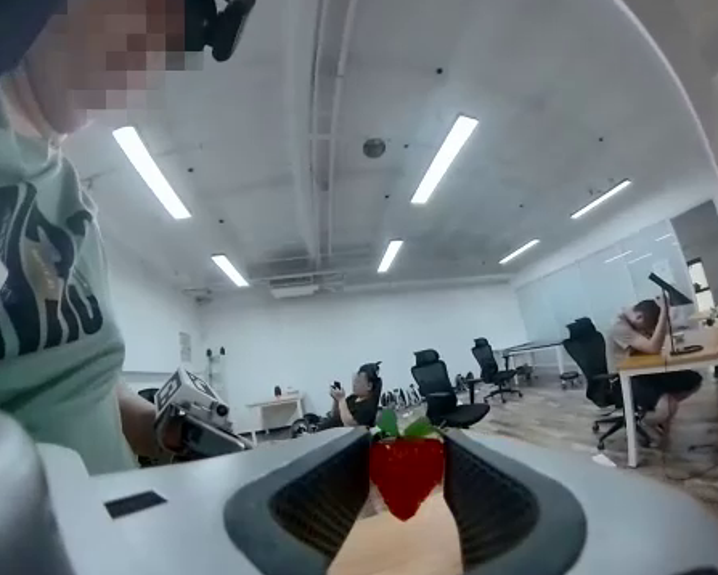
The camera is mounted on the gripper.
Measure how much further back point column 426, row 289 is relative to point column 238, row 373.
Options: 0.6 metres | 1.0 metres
1.0 metres
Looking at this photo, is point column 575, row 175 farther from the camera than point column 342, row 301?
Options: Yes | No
No
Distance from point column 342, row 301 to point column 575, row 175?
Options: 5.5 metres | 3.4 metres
5.5 metres
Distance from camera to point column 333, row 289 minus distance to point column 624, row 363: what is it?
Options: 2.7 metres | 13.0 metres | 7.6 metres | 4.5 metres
4.5 metres
